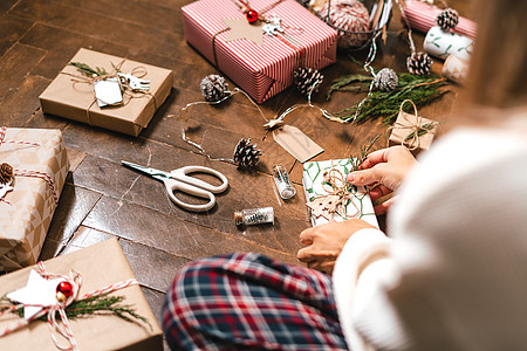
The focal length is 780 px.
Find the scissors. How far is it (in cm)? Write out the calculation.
Location: (186, 184)
Edge pixels: (121, 163), (223, 191)
Apparent size = √((223 − 121)² + (191 − 163)²) = 106 px
True size ≈ 17.6 cm
Depth = focal length × true size / apparent size = 780 × 17.6 / 106 = 129.5 cm
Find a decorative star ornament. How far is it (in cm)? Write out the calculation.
Location: (36, 294)
Edge pixels: (19, 302), (62, 279)
Apparent size = √((62 − 19)² + (302 − 279)²) = 49 px
True size ≈ 7.0 cm
Depth = focal length × true size / apparent size = 780 × 7.0 / 49 = 111.4 cm
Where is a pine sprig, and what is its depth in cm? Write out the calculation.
Location: (95, 308)
Edge pixels: (0, 300), (148, 321)
Apparent size = √((148 − 0)² + (321 − 300)²) = 149 px
True size ≈ 21.1 cm
Depth = focal length × true size / apparent size = 780 × 21.1 / 149 = 110.5 cm
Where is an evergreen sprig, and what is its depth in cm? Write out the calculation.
Location: (388, 98)
Edge pixels: (328, 98), (447, 90)
Apparent size = √((447 − 328)² + (98 − 90)²) = 119 px
True size ≈ 22.3 cm
Depth = focal length × true size / apparent size = 780 × 22.3 / 119 = 146.2 cm
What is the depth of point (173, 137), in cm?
139.7
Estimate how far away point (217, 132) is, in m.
1.41
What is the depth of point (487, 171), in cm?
79.4
